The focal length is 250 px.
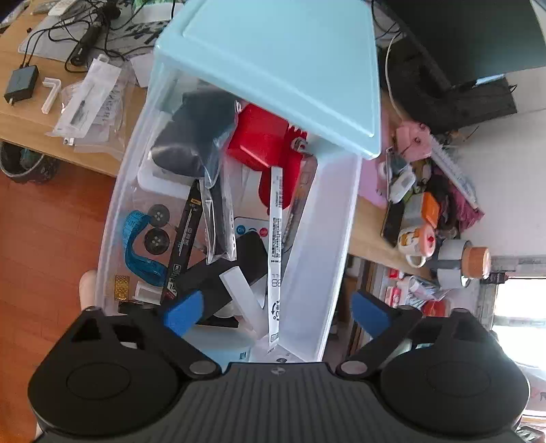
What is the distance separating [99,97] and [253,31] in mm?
305

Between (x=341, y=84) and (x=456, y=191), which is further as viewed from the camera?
(x=456, y=191)

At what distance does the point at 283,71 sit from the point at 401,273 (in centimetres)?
68.9

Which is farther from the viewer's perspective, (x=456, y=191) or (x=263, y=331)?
(x=456, y=191)

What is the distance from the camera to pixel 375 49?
17.5 centimetres

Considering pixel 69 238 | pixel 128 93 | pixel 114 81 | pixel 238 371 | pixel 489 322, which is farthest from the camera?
pixel 69 238

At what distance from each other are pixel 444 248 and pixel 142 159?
85.6 cm

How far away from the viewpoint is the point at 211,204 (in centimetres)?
17.3

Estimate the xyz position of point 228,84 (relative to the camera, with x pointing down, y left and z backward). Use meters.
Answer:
(-0.071, 0.025, -0.105)

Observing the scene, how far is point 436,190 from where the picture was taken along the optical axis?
0.681 meters

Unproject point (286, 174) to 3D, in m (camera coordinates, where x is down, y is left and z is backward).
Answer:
(-0.048, -0.006, -0.203)

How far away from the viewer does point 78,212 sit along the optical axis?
778 millimetres

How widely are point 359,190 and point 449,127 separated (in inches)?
22.29

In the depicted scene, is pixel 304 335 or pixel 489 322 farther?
pixel 489 322

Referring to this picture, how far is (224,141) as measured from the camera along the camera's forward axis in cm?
15.1

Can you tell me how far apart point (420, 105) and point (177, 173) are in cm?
87.4

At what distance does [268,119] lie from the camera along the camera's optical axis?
179 millimetres

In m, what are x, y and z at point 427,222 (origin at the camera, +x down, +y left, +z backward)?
(-0.033, -0.407, -0.616)

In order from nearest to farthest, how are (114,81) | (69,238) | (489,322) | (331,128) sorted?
(331,128), (114,81), (489,322), (69,238)

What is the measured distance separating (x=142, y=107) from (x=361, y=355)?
0.412 m

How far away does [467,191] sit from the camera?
75.4 centimetres

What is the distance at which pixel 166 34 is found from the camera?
84mm

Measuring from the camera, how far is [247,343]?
0.570 feet
